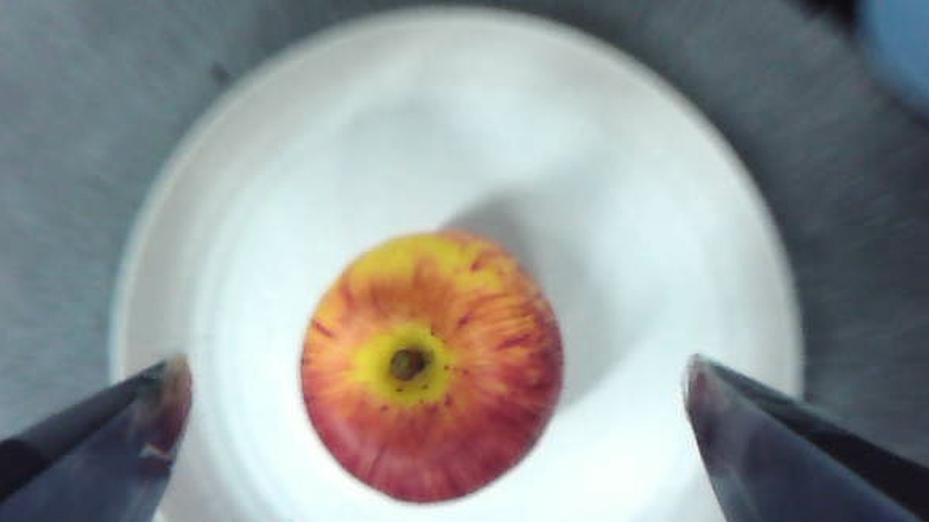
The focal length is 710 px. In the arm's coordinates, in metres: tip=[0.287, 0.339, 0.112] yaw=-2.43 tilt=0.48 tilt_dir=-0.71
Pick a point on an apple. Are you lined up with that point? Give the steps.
Apple: pixel (431, 365)
Where the gripper would land: (452, 363)
Gap right in the image ≈ -0.005 m
Gap up in the image ≈ -0.001 m
Image right, in the arm's axes = (cos(yaw), sin(yaw)) = (cos(-2.43), sin(-2.43)) = (-0.757, -0.653)
Image up, in the arm's axes = (-sin(yaw), cos(yaw)) = (0.653, -0.757)
Move = gap right · image right + gap up · image up = -0.005 · (-0.757, -0.653) + (-0.001) · (0.653, -0.757) = (0.003, 0.004) m
Target = tip + move = (0.287, 0.339) + (0.003, 0.004) = (0.290, 0.343) m
Length of the move = √(0.003² + 0.004²) = 0.005 m
Lined up (within 0.02 m)? 0.005 < 0.02, so yes
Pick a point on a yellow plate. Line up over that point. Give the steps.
Yellow plate: pixel (274, 175)
Where the gripper would land: (452, 363)
Gap right in the image ≈ -0.065 m
Gap up in the image ≈ 0.056 m
Image right, in the arm's axes = (cos(yaw), sin(yaw)) = (cos(-2.43), sin(-2.43)) = (-0.757, -0.653)
Image up, in the arm's axes = (-sin(yaw), cos(yaw)) = (0.653, -0.757)
Move = gap right · image right + gap up · image up = -0.065 · (-0.757, -0.653) + 0.056 · (0.653, -0.757) = (0.086, 0.000) m
Target = tip + move = (0.287, 0.339) + (0.086, 0.000) = (0.373, 0.339) m
Length of the move = √(0.086² + 0.000²) = 0.086 m
Lined up to begin with (within 0.02 m)? 0.086 ≥ 0.02, so no
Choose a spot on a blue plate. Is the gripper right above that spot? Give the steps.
Blue plate: pixel (899, 15)
Where the gripper would land: (452, 363)
Gap right in the image ≈ 0.124 m
Gap up in the image ≈ 0.098 m
Image right, in the arm's axes = (cos(yaw), sin(yaw)) = (cos(-2.43), sin(-2.43)) = (-0.757, -0.653)
Image up, in the arm's axes = (-sin(yaw), cos(yaw)) = (0.653, -0.757)
Move = gap right · image right + gap up · image up = 0.124 · (-0.757, -0.653) + 0.098 · (0.653, -0.757) = (-0.030, -0.155) m
Target = tip + move = (0.287, 0.339) + (-0.030, -0.155) = (0.257, 0.184) m
Length of the move = √((-0.030)² + (-0.155)²) = 0.158 m
Lined up (within 0.02 m)? 0.158 ≥ 0.02, so no
